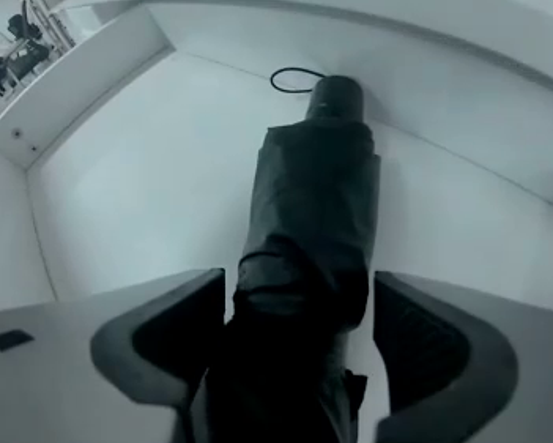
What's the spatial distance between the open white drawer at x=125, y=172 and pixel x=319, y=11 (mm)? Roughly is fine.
215
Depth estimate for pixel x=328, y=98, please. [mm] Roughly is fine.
127
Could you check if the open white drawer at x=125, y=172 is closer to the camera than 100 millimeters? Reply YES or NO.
NO
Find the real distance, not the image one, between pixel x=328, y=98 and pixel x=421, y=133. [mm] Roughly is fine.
82
